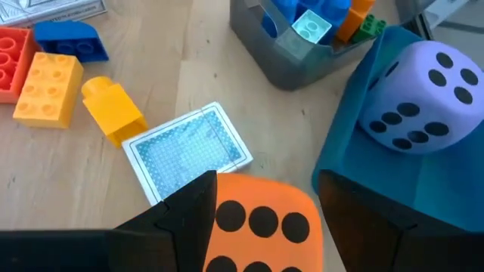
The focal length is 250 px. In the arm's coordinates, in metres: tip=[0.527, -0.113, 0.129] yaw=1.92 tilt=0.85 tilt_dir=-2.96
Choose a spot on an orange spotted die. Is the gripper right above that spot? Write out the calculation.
Orange spotted die: at (260, 219)
Spot straight below the gripper: (249, 197)
Offset right in the image ~ 0.005 m
Offset up in the image ~ -0.012 m
Image right, in the arm's axes = (cos(yaw), sin(yaw)) = (cos(1.92), sin(1.92)) = (-0.342, 0.940)
Image up, in the arm's axes = (-sin(yaw), cos(yaw)) = (-0.940, -0.342)
Move = offset right * image right + offset up * image up = 0.005 * (-0.342, 0.940) + (-0.012) * (-0.940, -0.342) = (0.010, 0.009) m
Target = tip + move = (0.527, -0.113) + (0.010, 0.009) = (0.537, -0.104) m
Distance to move = sqrt(0.010**2 + 0.009**2) = 0.013 m
Lined up (within 0.02 m)? 0.013 < 0.02, so yes
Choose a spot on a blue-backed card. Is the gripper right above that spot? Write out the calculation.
Blue-backed card: at (189, 151)
Spot straight below the gripper: (249, 197)
Offset right in the image ~ -0.040 m
Offset up in the image ~ 0.051 m
Image right, in the arm's axes = (cos(yaw), sin(yaw)) = (cos(1.92), sin(1.92)) = (-0.342, 0.940)
Image up, in the arm's axes = (-sin(yaw), cos(yaw)) = (-0.940, -0.342)
Move = offset right * image right + offset up * image up = -0.040 * (-0.342, 0.940) + 0.051 * (-0.940, -0.342) = (-0.034, -0.055) m
Target = tip + move = (0.527, -0.113) + (-0.034, -0.055) = (0.493, -0.168) m
Distance to move = sqrt((-0.034)**2 + (-0.055)**2) = 0.065 m
Lined up (within 0.02 m)? 0.065 >= 0.02, so no
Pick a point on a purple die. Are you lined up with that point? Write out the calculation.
Purple die: at (423, 98)
Spot straight below the gripper: (249, 197)
Offset right in the image ~ 0.144 m
Offset up in the image ~ 0.085 m
Image right, in the arm's axes = (cos(yaw), sin(yaw)) = (cos(1.92), sin(1.92)) = (-0.342, 0.940)
Image up, in the arm's axes = (-sin(yaw), cos(yaw)) = (-0.940, -0.342)
Move = offset right * image right + offset up * image up = 0.144 * (-0.342, 0.940) + 0.085 * (-0.940, -0.342) = (-0.129, 0.106) m
Target = tip + move = (0.527, -0.113) + (-0.129, 0.106) = (0.398, -0.007) m
Distance to move = sqrt((-0.129)**2 + 0.106**2) = 0.167 m
Lined up (within 0.02 m)? 0.167 >= 0.02, so no
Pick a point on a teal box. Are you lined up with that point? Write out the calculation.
Teal box: at (355, 151)
Spot straight below the gripper: (249, 197)
Offset right in the image ~ 0.130 m
Offset up in the image ~ 0.071 m
Image right, in the arm's axes = (cos(yaw), sin(yaw)) = (cos(1.92), sin(1.92)) = (-0.342, 0.940)
Image up, in the arm's axes = (-sin(yaw), cos(yaw)) = (-0.940, -0.342)
Move = offset right * image right + offset up * image up = 0.130 * (-0.342, 0.940) + 0.071 * (-0.940, -0.342) = (-0.111, 0.098) m
Target = tip + move = (0.527, -0.113) + (-0.111, 0.098) = (0.416, -0.015) m
Distance to move = sqrt((-0.111)**2 + 0.098**2) = 0.148 m
Lined up (within 0.02 m)? 0.148 >= 0.02, so no
